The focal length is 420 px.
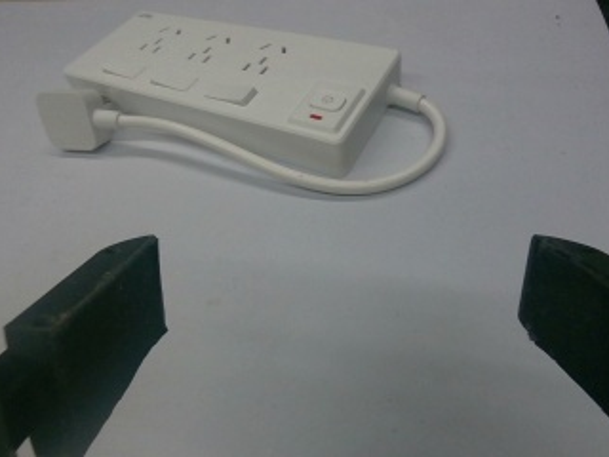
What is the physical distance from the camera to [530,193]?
0.654 feet

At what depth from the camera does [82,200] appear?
0.236 m

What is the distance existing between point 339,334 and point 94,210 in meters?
0.155

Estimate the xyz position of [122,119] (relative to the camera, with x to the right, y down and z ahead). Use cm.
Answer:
(-10.7, -6.5, 24.3)

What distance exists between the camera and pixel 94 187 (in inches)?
9.50

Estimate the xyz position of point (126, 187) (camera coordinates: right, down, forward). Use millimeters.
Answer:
(-103, -24, 238)

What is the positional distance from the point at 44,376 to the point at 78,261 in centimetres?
16.7

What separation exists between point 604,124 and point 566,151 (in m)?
0.031

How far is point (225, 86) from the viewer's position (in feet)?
0.789

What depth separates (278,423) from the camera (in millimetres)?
151

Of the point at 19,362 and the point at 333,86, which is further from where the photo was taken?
the point at 333,86

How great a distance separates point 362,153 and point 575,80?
0.454 feet

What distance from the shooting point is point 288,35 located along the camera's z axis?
0.879 feet

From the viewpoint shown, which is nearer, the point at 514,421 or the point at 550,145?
the point at 514,421

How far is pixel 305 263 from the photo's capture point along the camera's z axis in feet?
0.627

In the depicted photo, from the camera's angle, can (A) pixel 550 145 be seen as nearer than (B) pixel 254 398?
No

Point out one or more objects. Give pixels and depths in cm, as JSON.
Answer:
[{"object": "plug", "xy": [67, 119], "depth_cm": 24.7}]

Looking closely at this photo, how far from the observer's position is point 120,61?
278mm
